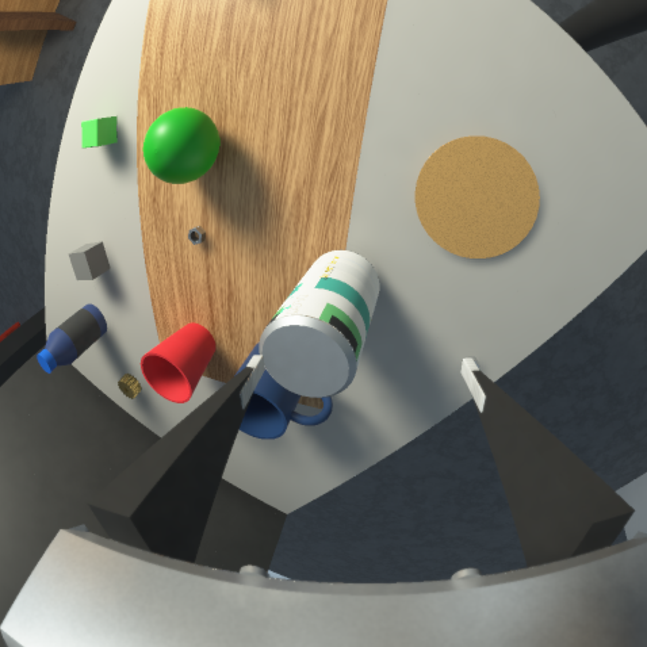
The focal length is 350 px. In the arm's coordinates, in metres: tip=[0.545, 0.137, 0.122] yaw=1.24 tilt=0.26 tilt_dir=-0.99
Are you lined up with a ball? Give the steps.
Ball: pixel (182, 145)
Going straight down, the gripper lands at: (396, 239)
Gap right in the image ≈ -0.157 m
Gap up in the image ≈ 0.092 m
Image right, in the arm's axes = (cos(yaw), sin(yaw)) = (cos(1.24), sin(1.24)) = (0.325, 0.946)
Image up, in the arm's axes = (-sin(yaw), cos(yaw)) = (-0.946, 0.325)
Move = gap right × image right + gap up × image up = -0.157 × (0.325, 0.946) + 0.092 × (-0.946, 0.325) = (-0.138, -0.119) m
New position = tip + move = (0.545, 0.137) + (-0.138, -0.119) = (0.407, 0.018) m
Length of the move = √((-0.138)² + (-0.119)²) = 0.182 m
Lined up (within 0.02 m)? 0.182 ≥ 0.02, so no
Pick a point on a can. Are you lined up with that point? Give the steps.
Can: pixel (322, 326)
Going straight down, the gripper lands at: (396, 239)
Gap right in the image ≈ -0.032 m
Gap up in the image ≈ -0.015 m
Image right, in the arm's axes = (cos(yaw), sin(yaw)) = (cos(1.24), sin(1.24)) = (0.325, 0.946)
Image up, in the arm's axes = (-sin(yaw), cos(yaw)) = (-0.946, 0.325)
Move = gap right × image right + gap up × image up = -0.032 × (0.325, 0.946) + (-0.015) × (-0.946, 0.325) = (0.004, -0.035) m
New position = tip + move = (0.545, 0.137) + (0.004, -0.035) = (0.549, 0.102) m
Length of the move = √(0.004² + (-0.035)²) = 0.035 m
Lined up (within 0.02 m)? 0.035 ≥ 0.02, so no
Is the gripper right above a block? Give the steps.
Block: pixel (99, 131)
Going straight down, the gripper lands at: (396, 239)
Gap right in the image ≈ -0.295 m
Gap up in the image ≈ 0.125 m
Image right, in the arm's axes = (cos(yaw), sin(yaw)) = (cos(1.24), sin(1.24)) = (0.325, 0.946)
Image up, in the arm's axes = (-sin(yaw), cos(yaw)) = (-0.946, 0.325)
Move = gap right × image right + gap up × image up = -0.295 × (0.325, 0.946) + 0.125 × (-0.946, 0.325) = (-0.214, -0.238) m
New position = tip + move = (0.545, 0.137) + (-0.214, -0.238) = (0.331, -0.101) m
Length of the move = √((-0.214)² + (-0.238)²) = 0.320 m
Lined up (within 0.02 m)? 0.320 ≥ 0.02, so no
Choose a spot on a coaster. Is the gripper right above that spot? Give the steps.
Coaster: pixel (477, 196)
Going straight down, the gripper lands at: (396, 239)
Gap right in the image ≈ 0.063 m
Gap up in the image ≈ 0.045 m
Image right, in the arm's axes = (cos(yaw), sin(yaw)) = (cos(1.24), sin(1.24)) = (0.325, 0.946)
Image up, in the arm's axes = (-sin(yaw), cos(yaw)) = (-0.946, 0.325)
Move = gap right × image right + gap up × image up = 0.063 × (0.325, 0.946) + 0.045 × (-0.946, 0.325) = (-0.022, 0.074) m
New position = tip + move = (0.545, 0.137) + (-0.022, 0.074) = (0.523, 0.211) m
Length of the move = √((-0.022)² + 0.074²) = 0.077 m
Lined up (within 0.02 m)? 0.077 ≥ 0.02, so no
